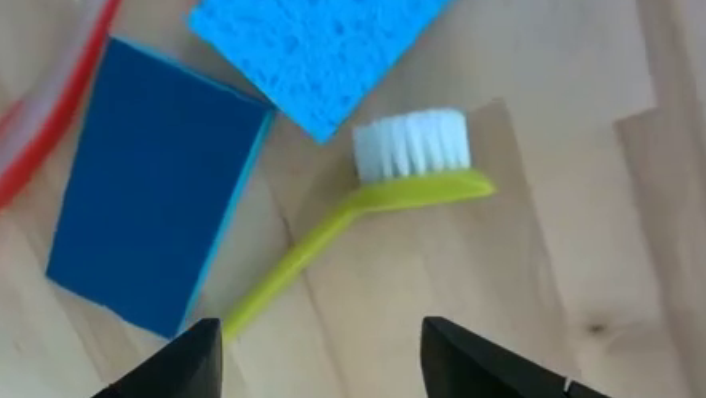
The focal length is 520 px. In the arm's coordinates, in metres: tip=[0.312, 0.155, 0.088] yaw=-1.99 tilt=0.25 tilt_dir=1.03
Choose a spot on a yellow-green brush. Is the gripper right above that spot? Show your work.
Yellow-green brush: pixel (331, 232)
Where the gripper would land: (377, 227)
Offset right in the image: about -0.014 m
Offset up in the image: about 0.002 m
Image right, in the arm's axes = (cos(yaw), sin(yaw)) = (cos(-1.99), sin(-1.99)) = (-0.407, -0.913)
Image up, in the arm's axes = (-sin(yaw), cos(yaw)) = (0.913, -0.407)
Move = offset right * image right + offset up * image up = -0.014 * (-0.407, -0.913) + 0.002 * (0.913, -0.407) = (0.008, 0.012) m
Target = tip + move = (0.312, 0.155) + (0.008, 0.012) = (0.320, 0.167) m
Length of the move = sqrt(0.008^2 + 0.012^2) = 0.014 m
Lined up (within 0.02 m)? 0.014 < 0.02, so yes
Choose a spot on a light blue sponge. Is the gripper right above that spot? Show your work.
Light blue sponge: pixel (320, 29)
Where the gripper would land: (377, 227)
Offset right in the image: about -0.021 m
Offset up in the image: about 0.069 m
Image right, in the arm's axes = (cos(yaw), sin(yaw)) = (cos(-1.99), sin(-1.99)) = (-0.407, -0.913)
Image up, in the arm's axes = (-sin(yaw), cos(yaw)) = (0.913, -0.407)
Move = offset right * image right + offset up * image up = -0.021 * (-0.407, -0.913) + 0.069 * (0.913, -0.407) = (0.072, -0.009) m
Target = tip + move = (0.312, 0.155) + (0.072, -0.009) = (0.384, 0.146) m
Length of the move = sqrt(0.072^2 + (-0.009)^2) = 0.073 m
Lined up (within 0.02 m)? 0.073 >= 0.02, so no
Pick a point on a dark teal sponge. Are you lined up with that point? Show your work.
Dark teal sponge: pixel (155, 199)
Where the gripper would land: (377, 227)
Offset right in the image: about -0.084 m
Offset up in the image: about 0.010 m
Image right, in the arm's axes = (cos(yaw), sin(yaw)) = (cos(-1.99), sin(-1.99)) = (-0.407, -0.913)
Image up, in the arm's axes = (-sin(yaw), cos(yaw)) = (0.913, -0.407)
Move = offset right * image right + offset up * image up = -0.084 * (-0.407, -0.913) + 0.010 * (0.913, -0.407) = (0.043, 0.073) m
Target = tip + move = (0.312, 0.155) + (0.043, 0.073) = (0.355, 0.228) m
Length of the move = sqrt(0.043^2 + 0.073^2) = 0.085 m
Lined up (within 0.02 m)? 0.085 >= 0.02, so no
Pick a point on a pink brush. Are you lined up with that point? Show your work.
Pink brush: pixel (18, 139)
Where the gripper would land: (377, 227)
Offset right in the image: about -0.132 m
Offset up in the image: about 0.032 m
Image right, in the arm's axes = (cos(yaw), sin(yaw)) = (cos(-1.99), sin(-1.99)) = (-0.407, -0.913)
Image up, in the arm's axes = (-sin(yaw), cos(yaw)) = (0.913, -0.407)
Move = offset right * image right + offset up * image up = -0.132 * (-0.407, -0.913) + 0.032 * (0.913, -0.407) = (0.083, 0.107) m
Target = tip + move = (0.312, 0.155) + (0.083, 0.107) = (0.395, 0.262) m
Length of the move = sqrt(0.083^2 + 0.107^2) = 0.135 m
Lined up (within 0.02 m)? 0.135 >= 0.02, so no
